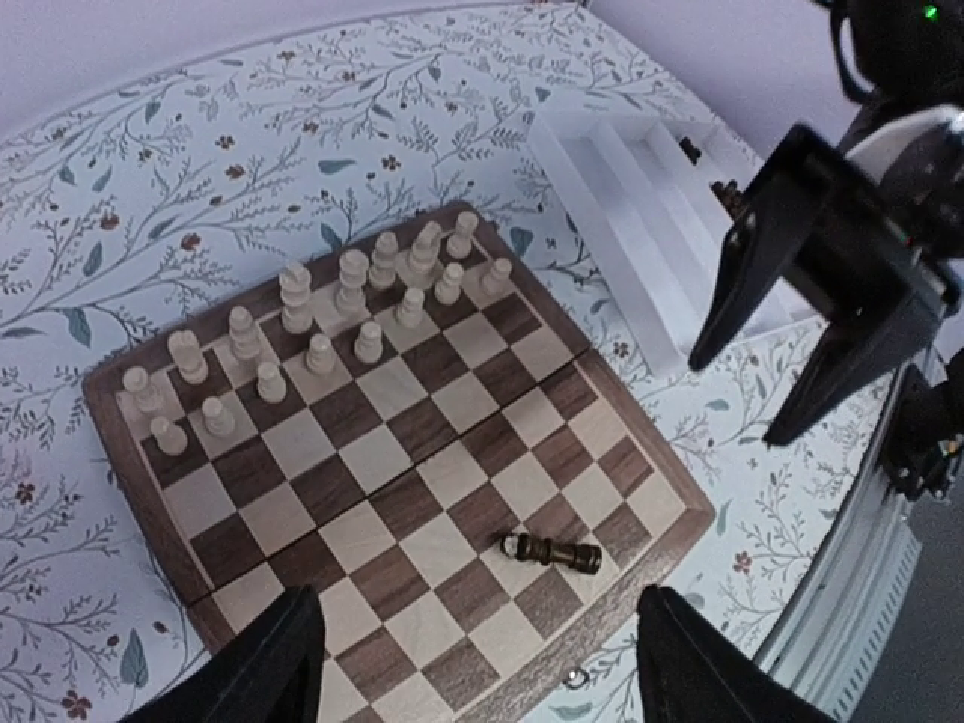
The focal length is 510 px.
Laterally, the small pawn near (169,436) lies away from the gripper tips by 16 cm left.
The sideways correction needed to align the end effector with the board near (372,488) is 6 cm left.
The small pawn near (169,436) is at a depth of 23 cm.
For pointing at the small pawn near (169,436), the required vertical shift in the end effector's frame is down.
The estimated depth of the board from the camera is 26 cm.
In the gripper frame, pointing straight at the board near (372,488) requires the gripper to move down.
